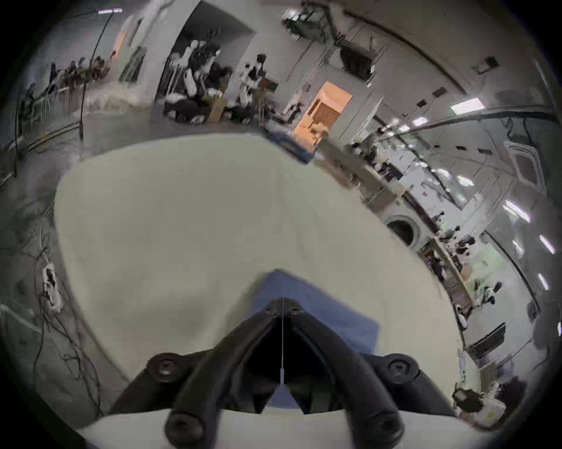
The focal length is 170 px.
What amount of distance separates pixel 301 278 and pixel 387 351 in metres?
0.281

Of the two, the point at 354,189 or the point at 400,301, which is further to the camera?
the point at 354,189

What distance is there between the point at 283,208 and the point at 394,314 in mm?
441

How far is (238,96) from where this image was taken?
2769mm

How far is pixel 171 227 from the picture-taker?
223mm

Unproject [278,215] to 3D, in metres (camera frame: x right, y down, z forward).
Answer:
(-0.006, -0.022, 0.392)

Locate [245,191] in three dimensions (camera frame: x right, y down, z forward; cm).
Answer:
(-8.7, -8.1, 39.0)

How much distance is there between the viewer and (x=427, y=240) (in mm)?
1219

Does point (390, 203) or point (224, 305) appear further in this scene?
point (390, 203)

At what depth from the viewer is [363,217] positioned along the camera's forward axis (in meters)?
0.782

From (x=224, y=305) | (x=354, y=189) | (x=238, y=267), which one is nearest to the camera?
(x=224, y=305)

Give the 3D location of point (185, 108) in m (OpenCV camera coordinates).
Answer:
(-1.293, -1.585, 1.644)

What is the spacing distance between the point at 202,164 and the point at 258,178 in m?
0.164

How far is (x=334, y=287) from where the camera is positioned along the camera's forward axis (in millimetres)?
323

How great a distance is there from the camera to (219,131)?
2266 millimetres

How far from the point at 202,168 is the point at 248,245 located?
23.3 cm

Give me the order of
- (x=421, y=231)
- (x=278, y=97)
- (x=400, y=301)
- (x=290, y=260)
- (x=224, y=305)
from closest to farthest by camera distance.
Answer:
(x=224, y=305) < (x=290, y=260) < (x=400, y=301) < (x=421, y=231) < (x=278, y=97)

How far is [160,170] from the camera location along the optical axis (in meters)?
0.282

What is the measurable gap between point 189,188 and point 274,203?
208 mm

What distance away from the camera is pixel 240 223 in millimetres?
310

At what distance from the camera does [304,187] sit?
0.598 metres

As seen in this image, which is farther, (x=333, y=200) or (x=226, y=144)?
(x=333, y=200)

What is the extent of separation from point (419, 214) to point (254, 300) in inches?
63.58
